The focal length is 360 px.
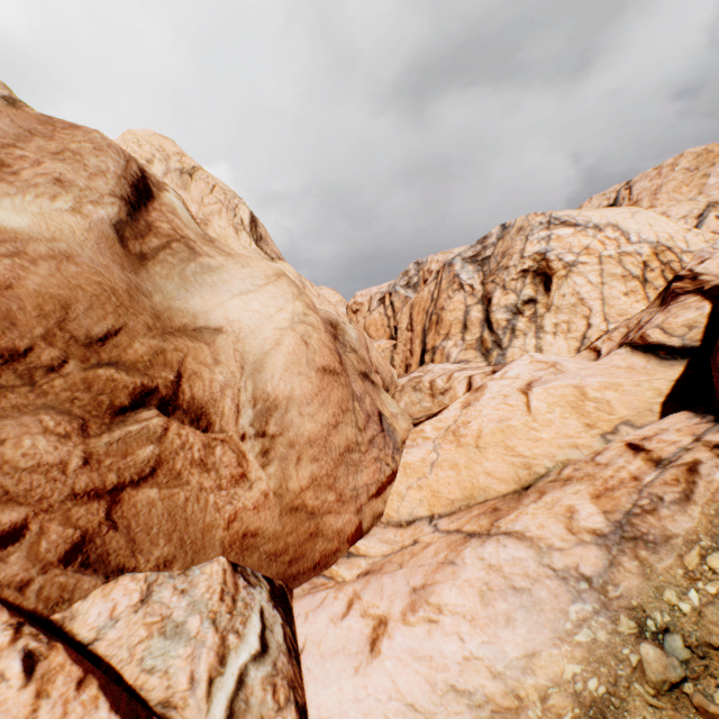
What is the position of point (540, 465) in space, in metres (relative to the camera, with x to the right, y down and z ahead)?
(4.55, 2.66, 9.01)

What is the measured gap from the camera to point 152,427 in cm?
570

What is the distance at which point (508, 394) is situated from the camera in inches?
415

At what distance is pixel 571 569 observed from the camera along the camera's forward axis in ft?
19.6

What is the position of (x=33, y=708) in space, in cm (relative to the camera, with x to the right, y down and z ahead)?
(-321, 343, 354)

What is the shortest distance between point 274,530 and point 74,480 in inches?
138

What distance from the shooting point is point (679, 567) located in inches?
214

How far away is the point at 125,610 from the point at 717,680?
8.46 metres

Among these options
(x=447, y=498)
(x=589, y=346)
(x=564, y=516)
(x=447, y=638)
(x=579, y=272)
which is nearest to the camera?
(x=447, y=638)

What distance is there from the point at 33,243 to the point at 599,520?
1024 cm

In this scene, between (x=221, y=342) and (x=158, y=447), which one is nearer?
(x=158, y=447)

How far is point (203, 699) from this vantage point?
14.3 feet

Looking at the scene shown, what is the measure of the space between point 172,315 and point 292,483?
13.5 ft

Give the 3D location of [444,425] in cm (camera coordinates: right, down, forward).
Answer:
(263, 204, 1114)

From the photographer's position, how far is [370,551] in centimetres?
873

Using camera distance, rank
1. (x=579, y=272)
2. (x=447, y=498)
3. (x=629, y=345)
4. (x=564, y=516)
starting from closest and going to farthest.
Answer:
(x=564, y=516) → (x=447, y=498) → (x=629, y=345) → (x=579, y=272)

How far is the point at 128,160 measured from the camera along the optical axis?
25.1 ft

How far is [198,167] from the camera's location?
15805mm

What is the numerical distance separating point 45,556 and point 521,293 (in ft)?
76.9

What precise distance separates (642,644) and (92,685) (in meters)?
7.24

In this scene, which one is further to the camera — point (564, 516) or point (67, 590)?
point (564, 516)

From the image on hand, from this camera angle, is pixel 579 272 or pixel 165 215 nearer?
pixel 165 215

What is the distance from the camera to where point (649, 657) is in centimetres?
526
